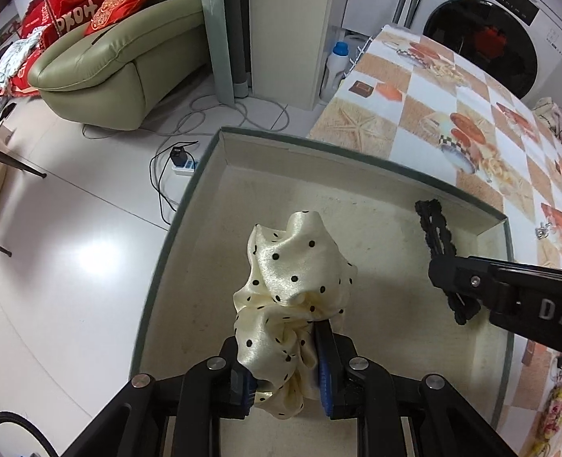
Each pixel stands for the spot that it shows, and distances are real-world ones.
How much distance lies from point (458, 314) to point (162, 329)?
0.169 m

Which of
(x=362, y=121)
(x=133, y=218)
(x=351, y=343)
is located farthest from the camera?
(x=133, y=218)

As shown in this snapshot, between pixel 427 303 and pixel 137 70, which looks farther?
pixel 137 70

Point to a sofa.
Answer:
[117, 55]

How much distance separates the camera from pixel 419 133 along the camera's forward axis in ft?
0.646

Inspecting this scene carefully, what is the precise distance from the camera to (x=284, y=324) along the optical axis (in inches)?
3.39

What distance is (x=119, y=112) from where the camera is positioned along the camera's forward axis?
651 mm

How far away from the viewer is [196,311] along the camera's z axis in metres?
0.130

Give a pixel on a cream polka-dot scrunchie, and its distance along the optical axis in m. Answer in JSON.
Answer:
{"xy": [292, 287], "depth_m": 0.088}

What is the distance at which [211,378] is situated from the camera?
0.066m

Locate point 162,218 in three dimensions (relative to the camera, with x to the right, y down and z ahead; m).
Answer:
(-0.391, -0.040, 0.766)

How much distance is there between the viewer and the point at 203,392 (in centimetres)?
5.9

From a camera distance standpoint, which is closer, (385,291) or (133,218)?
(385,291)

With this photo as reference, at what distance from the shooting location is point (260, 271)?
0.094 metres

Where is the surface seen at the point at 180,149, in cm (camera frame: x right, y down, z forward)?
(-33.3, -26.7, 76.3)

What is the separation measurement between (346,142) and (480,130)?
0.195 meters

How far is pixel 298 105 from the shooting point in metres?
0.964

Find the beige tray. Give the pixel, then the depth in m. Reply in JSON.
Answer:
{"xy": [247, 169], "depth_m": 0.167}

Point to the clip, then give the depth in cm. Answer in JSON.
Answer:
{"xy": [434, 226], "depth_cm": 13.8}

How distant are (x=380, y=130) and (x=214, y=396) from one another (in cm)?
21.6

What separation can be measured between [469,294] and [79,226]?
1098 mm
